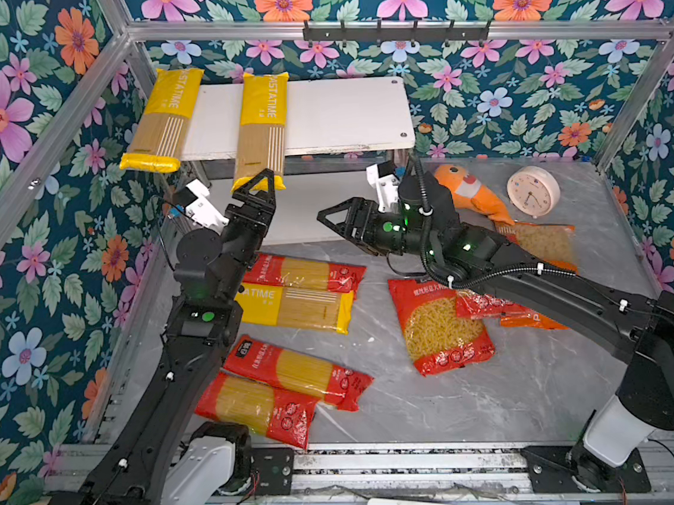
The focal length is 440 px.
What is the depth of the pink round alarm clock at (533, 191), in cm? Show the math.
Physical size ≈ 13.4 cm
Edge pixels: (513, 171), (553, 211)
Apparent size = √((553 − 513)² + (211 − 171)²) = 57 px
Depth = focal length × physical size / apparent size = 440 × 13.4 / 57 = 103.4 cm
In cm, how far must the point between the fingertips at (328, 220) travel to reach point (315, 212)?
3.7
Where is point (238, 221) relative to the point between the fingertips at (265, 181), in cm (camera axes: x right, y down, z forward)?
-2.2, 6.3, -7.8
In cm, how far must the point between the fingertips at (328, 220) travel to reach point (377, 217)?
10.4
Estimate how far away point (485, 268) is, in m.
0.551
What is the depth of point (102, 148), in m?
0.914
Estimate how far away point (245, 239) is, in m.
0.648
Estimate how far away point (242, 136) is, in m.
0.771
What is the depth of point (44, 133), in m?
0.739
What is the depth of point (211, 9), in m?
0.930
